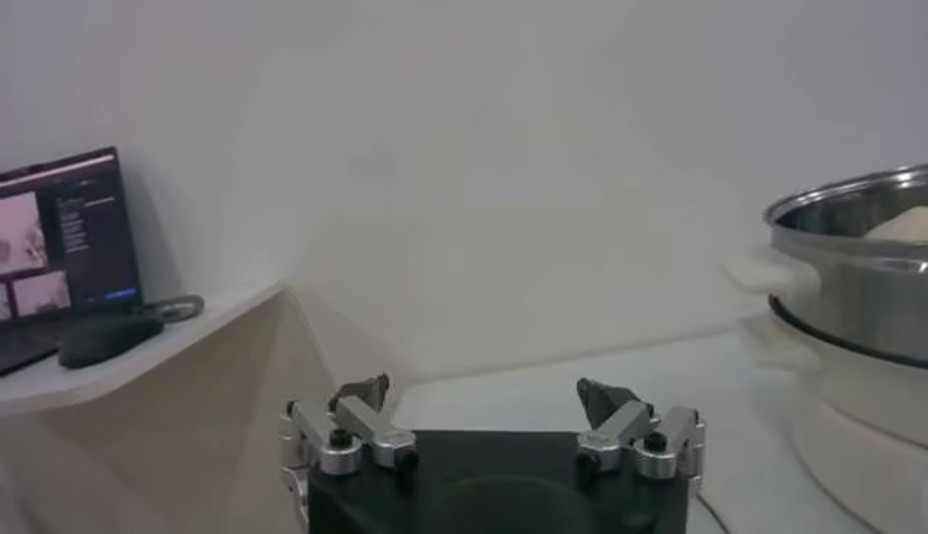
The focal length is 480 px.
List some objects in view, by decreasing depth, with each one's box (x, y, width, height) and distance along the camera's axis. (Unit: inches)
black laptop: [0, 148, 142, 228], 29.6 in
black computer mouse: [58, 315, 106, 54], 19.6 in
white electric steamer pot: [725, 167, 203, 367], 11.8 in

